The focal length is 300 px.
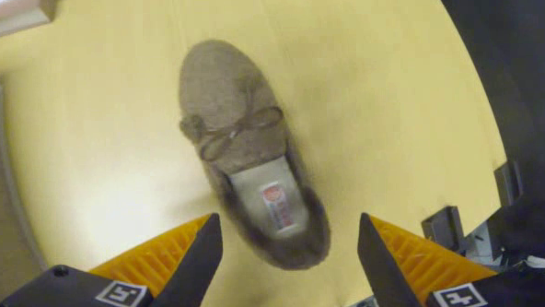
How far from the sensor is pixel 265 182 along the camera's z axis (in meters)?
0.237

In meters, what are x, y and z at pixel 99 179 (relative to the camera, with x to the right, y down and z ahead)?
(-0.170, 0.036, 0.263)

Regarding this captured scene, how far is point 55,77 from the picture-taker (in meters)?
0.260

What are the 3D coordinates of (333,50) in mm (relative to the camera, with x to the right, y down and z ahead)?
(73, -142, 339)

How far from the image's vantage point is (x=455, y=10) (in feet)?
2.439

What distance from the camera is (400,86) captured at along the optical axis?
0.352 meters

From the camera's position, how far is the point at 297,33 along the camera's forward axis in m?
0.331

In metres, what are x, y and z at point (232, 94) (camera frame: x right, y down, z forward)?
(-0.032, -0.052, 0.231)

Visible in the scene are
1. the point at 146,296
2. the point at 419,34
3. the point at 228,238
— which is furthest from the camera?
the point at 419,34

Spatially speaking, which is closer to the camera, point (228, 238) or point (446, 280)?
point (446, 280)

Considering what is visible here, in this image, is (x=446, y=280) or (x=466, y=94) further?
(x=466, y=94)

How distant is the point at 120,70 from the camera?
27.9 centimetres

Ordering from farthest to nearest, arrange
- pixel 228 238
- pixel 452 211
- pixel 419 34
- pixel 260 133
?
pixel 419 34, pixel 452 211, pixel 228 238, pixel 260 133

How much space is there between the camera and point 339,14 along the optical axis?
1.146 ft

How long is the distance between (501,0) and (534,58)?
22.4 cm

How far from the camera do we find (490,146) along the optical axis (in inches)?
14.76

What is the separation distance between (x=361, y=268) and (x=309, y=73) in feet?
0.855

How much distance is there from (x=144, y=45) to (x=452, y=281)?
34.0 cm

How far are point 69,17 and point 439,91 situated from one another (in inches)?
19.73

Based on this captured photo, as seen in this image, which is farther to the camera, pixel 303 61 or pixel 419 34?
pixel 419 34

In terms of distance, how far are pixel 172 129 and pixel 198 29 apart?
132mm

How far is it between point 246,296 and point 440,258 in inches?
9.23

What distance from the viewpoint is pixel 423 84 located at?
36.1cm
